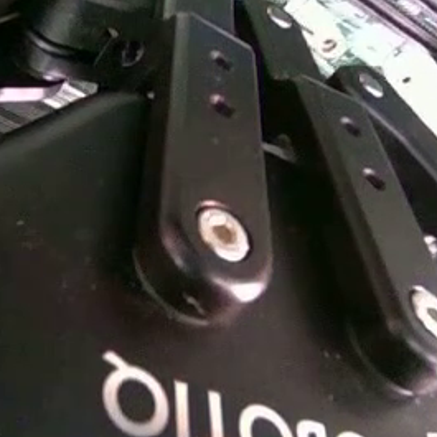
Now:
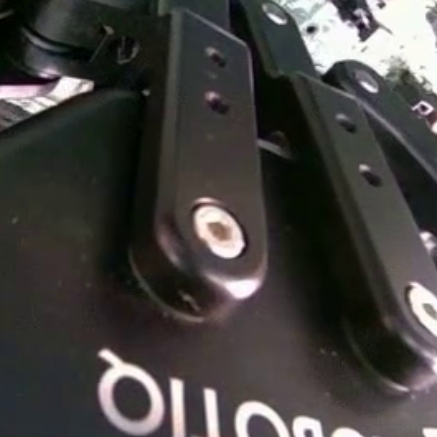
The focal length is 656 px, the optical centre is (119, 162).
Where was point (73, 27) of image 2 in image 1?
moved
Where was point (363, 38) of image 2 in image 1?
out of view
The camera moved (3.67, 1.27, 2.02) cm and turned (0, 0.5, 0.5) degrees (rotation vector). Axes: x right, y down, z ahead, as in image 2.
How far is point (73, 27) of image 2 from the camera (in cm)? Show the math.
In image 1: it moved, so can't triangulate
Depth ≈ 12.4 cm
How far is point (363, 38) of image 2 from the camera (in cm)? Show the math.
In image 1: out of view, so can't triangulate
Depth ≈ 20.2 cm
